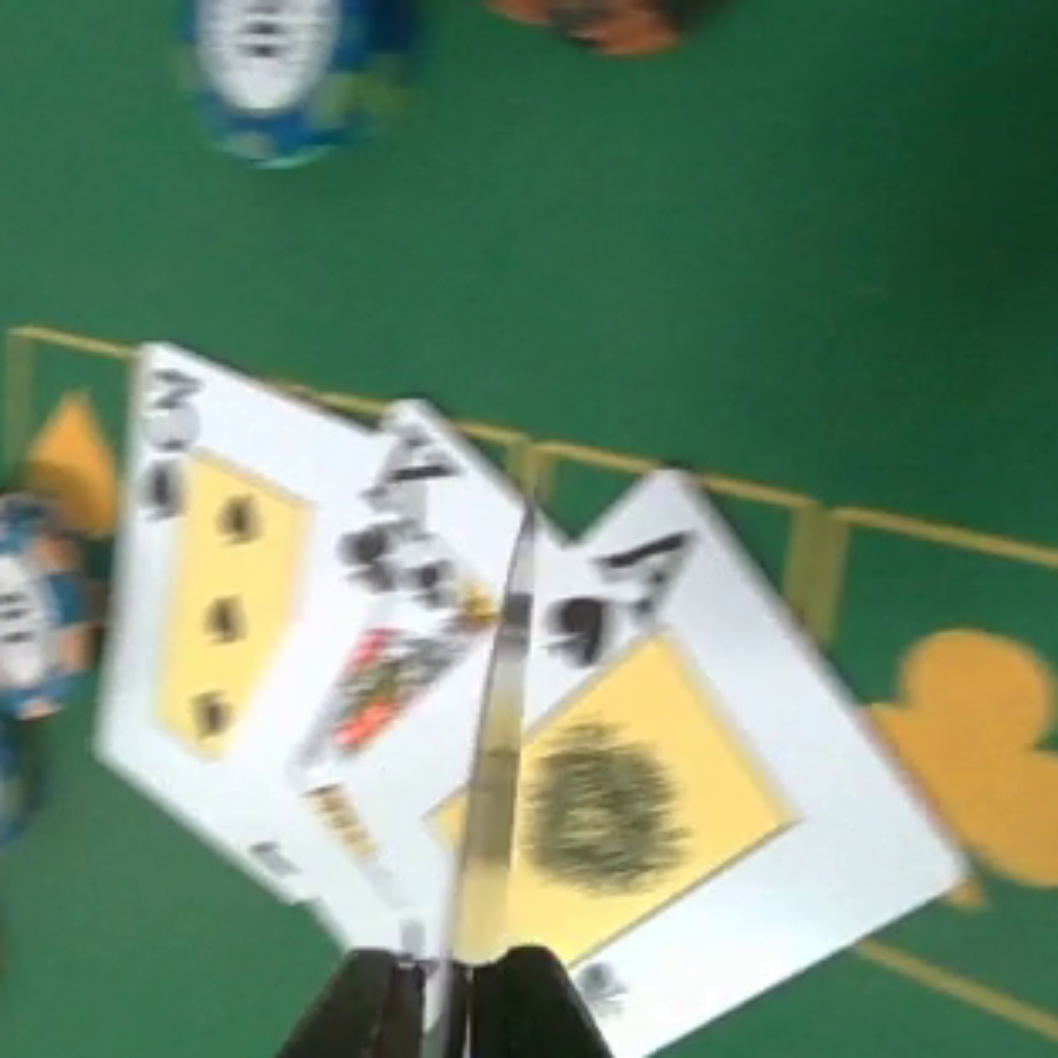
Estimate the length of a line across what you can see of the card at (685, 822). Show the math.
Physical size ≈ 6.0 cm
Opposite edges: (537, 613), (793, 975)
Apparent size = sqrt((793 - 537)^2 + (975 - 613)^2) = 443 px
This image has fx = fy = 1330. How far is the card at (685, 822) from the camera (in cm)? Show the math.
Depth = focal length * physical size / apparent size = 1330 * 6.0 / 443 = 18.0 cm
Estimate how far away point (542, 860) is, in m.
0.199
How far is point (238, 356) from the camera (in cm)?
22.9
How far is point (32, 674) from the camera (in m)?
0.263
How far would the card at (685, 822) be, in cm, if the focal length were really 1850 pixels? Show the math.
Depth = focal length * physical size / apparent size = 1850 * 6.0 / 443 = 25.1 cm
